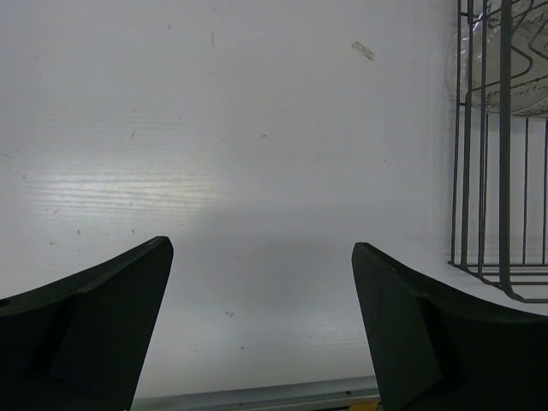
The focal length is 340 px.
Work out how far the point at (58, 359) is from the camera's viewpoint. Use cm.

7.4cm

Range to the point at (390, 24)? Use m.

0.401m

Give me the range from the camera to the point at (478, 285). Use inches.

16.7in

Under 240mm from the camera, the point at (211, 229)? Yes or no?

No

